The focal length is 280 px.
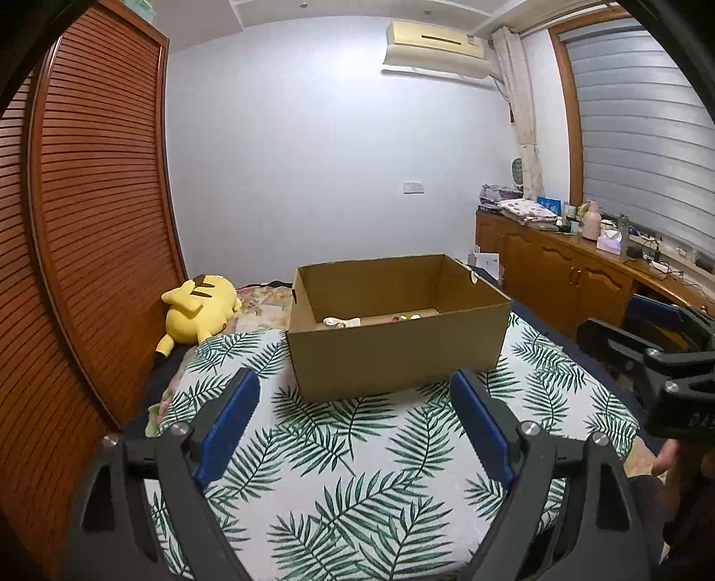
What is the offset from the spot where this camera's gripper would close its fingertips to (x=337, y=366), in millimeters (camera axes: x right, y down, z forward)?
(-23, 53, 206)

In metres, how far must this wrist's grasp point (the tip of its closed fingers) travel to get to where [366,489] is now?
0.201

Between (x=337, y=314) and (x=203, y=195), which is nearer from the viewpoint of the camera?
(x=337, y=314)

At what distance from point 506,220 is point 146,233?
2.182 m

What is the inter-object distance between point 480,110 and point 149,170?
2.437m

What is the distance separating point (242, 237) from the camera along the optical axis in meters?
1.997

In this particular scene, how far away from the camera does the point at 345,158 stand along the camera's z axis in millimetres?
1875

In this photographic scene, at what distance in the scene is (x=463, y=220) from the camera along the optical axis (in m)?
2.214

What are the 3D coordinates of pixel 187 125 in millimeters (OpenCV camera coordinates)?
(-1305, -1331, 1525)

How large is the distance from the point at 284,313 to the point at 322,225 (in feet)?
3.498

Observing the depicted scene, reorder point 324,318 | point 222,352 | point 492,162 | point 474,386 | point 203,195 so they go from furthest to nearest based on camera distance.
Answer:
point 492,162 > point 203,195 > point 324,318 > point 222,352 > point 474,386

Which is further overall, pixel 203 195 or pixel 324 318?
pixel 203 195

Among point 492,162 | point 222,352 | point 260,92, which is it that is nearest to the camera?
point 222,352

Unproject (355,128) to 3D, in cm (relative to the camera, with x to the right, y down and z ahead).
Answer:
(-0.3, -126.3, 178.3)

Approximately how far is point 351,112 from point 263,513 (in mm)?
2210

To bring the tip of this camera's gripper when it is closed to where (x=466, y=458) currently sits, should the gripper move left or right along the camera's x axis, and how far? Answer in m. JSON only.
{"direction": "right", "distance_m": 0.128}

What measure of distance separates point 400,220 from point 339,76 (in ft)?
4.204

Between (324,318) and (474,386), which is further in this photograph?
(324,318)

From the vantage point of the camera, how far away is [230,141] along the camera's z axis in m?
1.664

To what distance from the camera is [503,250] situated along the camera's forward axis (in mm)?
1900

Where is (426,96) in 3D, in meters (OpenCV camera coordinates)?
(0.564, -1.604, 1.725)

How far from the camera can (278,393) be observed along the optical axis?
0.383 metres

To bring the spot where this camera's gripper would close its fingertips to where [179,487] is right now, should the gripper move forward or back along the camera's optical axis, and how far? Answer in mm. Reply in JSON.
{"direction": "back", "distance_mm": 83}

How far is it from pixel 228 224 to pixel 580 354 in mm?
2305

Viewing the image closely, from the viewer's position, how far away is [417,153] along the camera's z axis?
1926mm

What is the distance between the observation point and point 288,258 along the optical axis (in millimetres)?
2135

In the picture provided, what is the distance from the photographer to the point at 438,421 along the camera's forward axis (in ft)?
1.046
